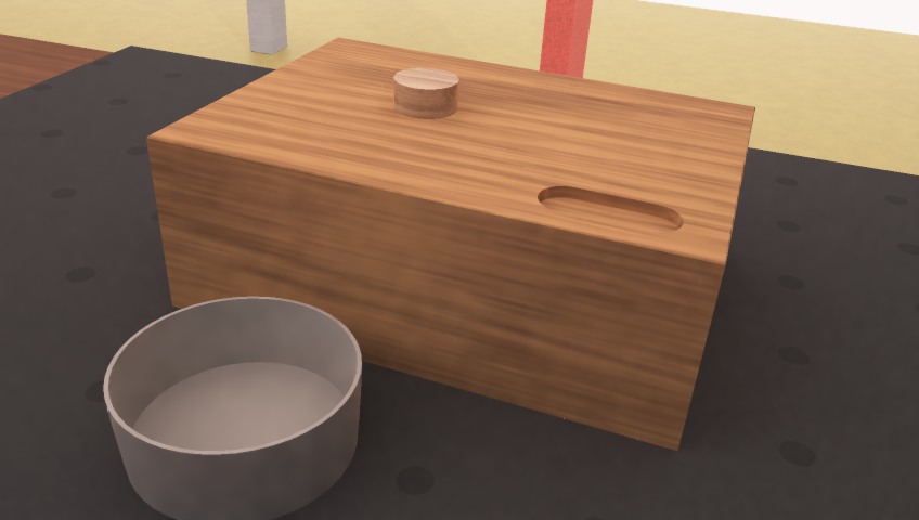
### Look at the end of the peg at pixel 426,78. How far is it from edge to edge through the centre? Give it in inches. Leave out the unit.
1

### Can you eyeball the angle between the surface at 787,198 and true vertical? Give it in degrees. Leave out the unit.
90

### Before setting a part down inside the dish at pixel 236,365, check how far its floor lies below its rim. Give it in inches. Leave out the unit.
1

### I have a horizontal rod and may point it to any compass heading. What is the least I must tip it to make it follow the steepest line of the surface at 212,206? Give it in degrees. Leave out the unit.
90

